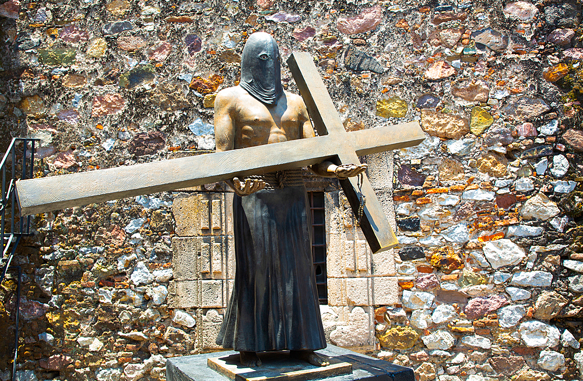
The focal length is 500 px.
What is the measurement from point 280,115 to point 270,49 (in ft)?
1.12

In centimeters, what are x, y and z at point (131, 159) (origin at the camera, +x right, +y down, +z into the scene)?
(-143, -28, 443)

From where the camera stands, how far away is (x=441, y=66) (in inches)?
185

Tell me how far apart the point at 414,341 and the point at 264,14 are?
130 inches

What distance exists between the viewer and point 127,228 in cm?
433

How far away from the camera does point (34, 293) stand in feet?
13.8

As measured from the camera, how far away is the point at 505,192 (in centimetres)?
452

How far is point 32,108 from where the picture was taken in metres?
4.44

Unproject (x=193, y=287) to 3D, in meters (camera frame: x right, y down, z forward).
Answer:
(-0.84, 0.84, 4.29)

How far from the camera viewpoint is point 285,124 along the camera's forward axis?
2.53 meters

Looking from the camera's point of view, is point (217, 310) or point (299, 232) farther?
point (217, 310)

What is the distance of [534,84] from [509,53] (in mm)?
380

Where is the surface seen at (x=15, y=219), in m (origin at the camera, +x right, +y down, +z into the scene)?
(-2.39, 0.25, 4.29)

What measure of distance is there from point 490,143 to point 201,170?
130 inches

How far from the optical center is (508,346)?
14.2 feet

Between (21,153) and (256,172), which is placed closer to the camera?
(256,172)

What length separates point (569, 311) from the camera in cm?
435

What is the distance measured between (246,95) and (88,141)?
246 centimetres

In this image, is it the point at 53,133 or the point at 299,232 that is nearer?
the point at 299,232

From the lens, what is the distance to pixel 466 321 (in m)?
4.38

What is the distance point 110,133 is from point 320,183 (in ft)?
6.37
